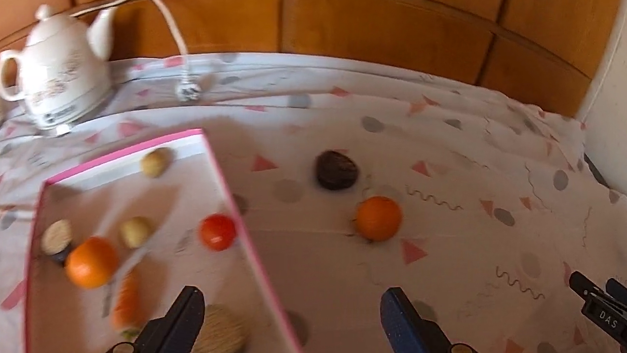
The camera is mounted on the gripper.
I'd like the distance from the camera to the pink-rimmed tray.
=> ~21.0 cm
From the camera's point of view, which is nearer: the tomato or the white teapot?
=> the tomato
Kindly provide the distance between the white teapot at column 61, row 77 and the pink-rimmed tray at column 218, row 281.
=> ~35.8 cm
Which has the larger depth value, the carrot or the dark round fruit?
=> the dark round fruit
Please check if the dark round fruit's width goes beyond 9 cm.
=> no
